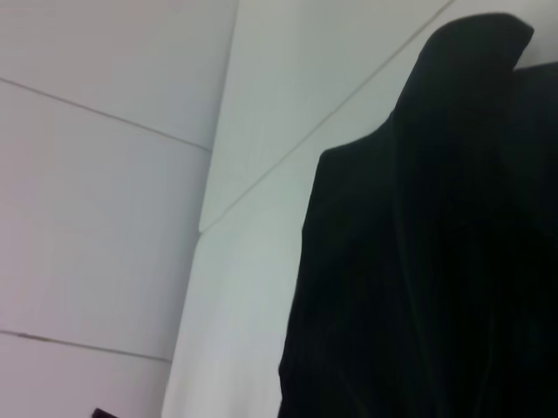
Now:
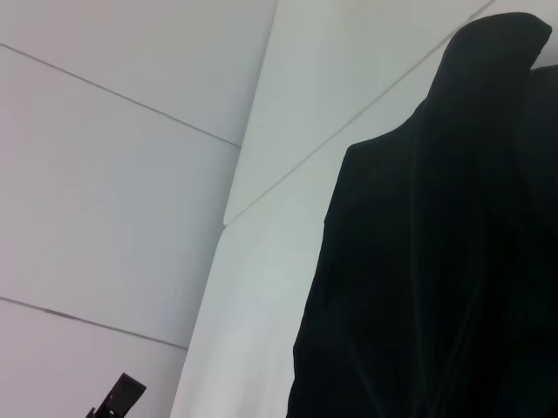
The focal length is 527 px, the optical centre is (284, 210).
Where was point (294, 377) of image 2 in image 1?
[281, 398]
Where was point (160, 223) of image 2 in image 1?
[133, 234]
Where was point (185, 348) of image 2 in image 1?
[168, 361]
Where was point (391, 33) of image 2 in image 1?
[359, 29]
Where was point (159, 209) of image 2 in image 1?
[130, 220]
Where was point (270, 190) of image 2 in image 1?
[245, 195]
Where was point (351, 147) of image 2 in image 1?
[325, 153]
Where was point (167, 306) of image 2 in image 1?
[146, 319]
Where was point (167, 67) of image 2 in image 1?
[130, 72]
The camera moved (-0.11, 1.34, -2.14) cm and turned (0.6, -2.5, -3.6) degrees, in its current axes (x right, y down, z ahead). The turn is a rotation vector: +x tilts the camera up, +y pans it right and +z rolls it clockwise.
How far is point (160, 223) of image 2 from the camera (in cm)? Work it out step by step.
Match in image 1: (133, 234)
Lens distortion: small
Corrected for the turn = (133, 234) rotated by (-0.6, 2.5, 3.6) degrees = (156, 231)
Disparity in y = 231 - 223 = 8 px, too small to triangulate
Depth ≈ 93.3 cm
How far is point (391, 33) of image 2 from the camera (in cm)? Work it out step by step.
Match in image 1: (359, 29)
Lens distortion: small
Corrected for the turn = (359, 29) rotated by (-0.6, 2.5, 3.6) degrees = (393, 40)
Disparity in y = 40 - 33 = 7 px, too small to triangulate
Depth ≈ 56.2 cm
